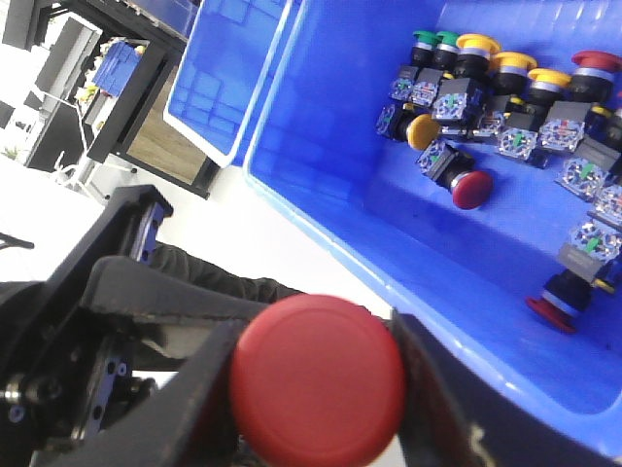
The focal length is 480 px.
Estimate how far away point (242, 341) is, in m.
0.098
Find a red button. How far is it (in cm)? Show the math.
Position in the image: (318, 389)
Opposite edges: (230, 380), (403, 380)
Apparent size = 403 − 230 = 173 px
Real size ≈ 3.4 cm
Depth = focal length × real size / apparent size = 480 × 3.4 / 173 = 9.4 cm
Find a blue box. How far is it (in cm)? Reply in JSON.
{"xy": [323, 194], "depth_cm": 55.3}
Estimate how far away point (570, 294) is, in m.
0.329
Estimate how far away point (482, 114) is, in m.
0.435
